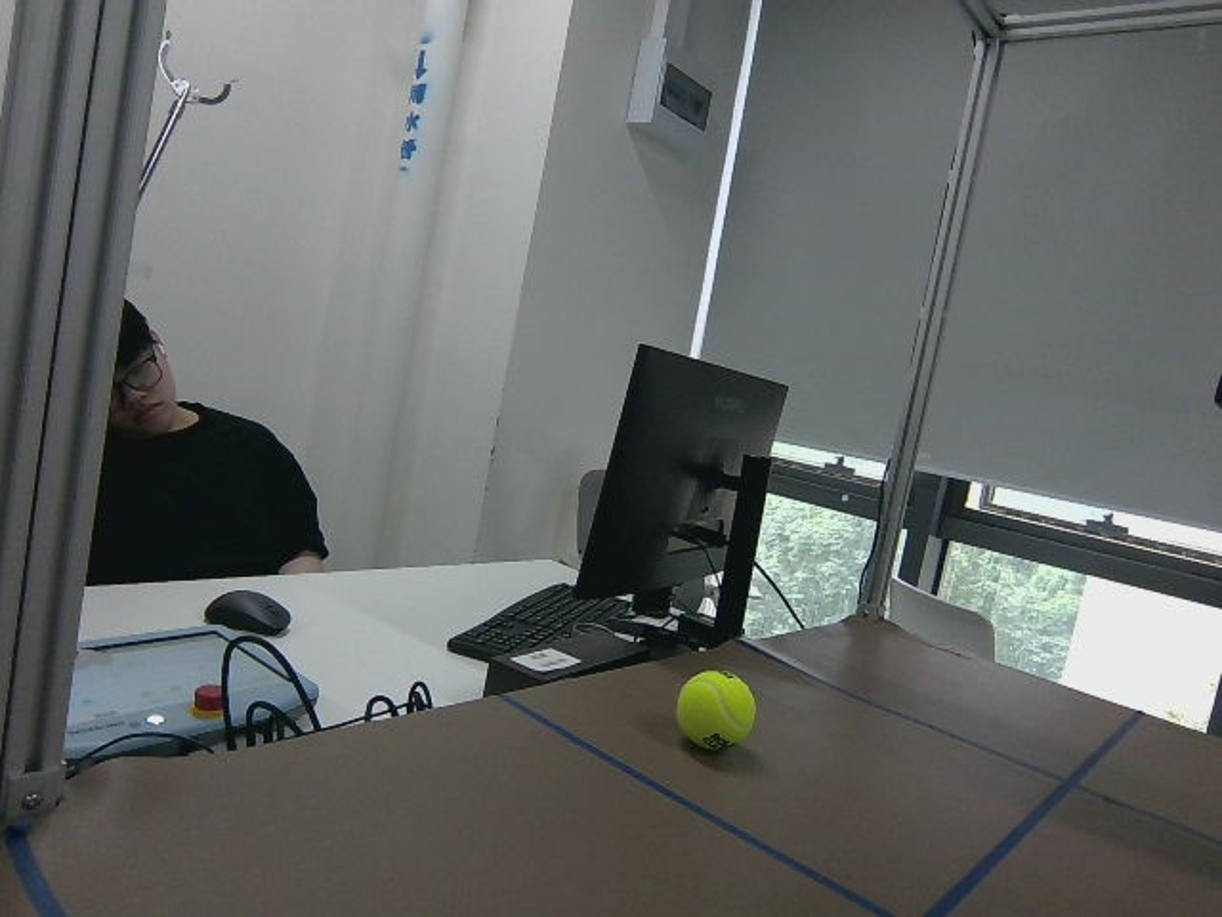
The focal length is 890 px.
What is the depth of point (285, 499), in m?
1.691
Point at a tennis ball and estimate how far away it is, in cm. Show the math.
Location: (715, 711)
Edge pixels: (676, 710), (755, 710)
Size in the image = 755 - 676 = 79 px
True size: about 6.8 cm
Distance from the camera = focal length * true size / size in the image = 890 * 6.8 / 79 = 76.6 cm
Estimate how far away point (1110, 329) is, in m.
2.412
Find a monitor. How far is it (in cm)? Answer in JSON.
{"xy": [684, 482], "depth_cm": 121.6}
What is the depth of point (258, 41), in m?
2.346
